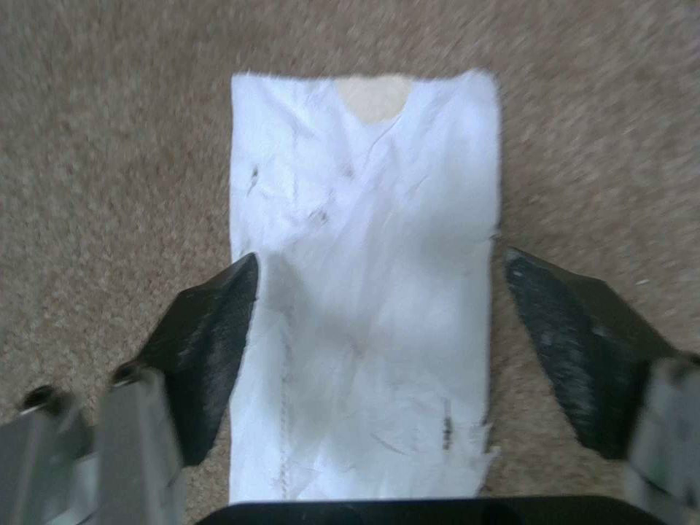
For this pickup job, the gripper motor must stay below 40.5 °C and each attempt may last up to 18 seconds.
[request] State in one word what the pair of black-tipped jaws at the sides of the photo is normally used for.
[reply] Gripping
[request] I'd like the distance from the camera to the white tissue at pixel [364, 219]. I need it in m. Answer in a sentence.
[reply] The z-distance from the camera to the white tissue at pixel [364, 219] is 0.143 m.
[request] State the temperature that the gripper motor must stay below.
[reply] The gripper motor must stay below 40.5 °C.
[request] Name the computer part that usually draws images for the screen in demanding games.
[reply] The graphics card (GPU)
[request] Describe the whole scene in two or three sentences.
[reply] A wrinkled, roughly rectangular white sheet, like a tissue or paper, lies on a brown carpet-like surface. It has a few small dark marks and a beige patch at its top edge. Two dark gripper fingers with grey parts reach in from the left and right.
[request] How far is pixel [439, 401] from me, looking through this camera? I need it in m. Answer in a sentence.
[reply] The z-distance from the camera to pixel [439, 401] is 0.143 m.
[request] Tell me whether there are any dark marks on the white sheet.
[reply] Yes, a few small ones.
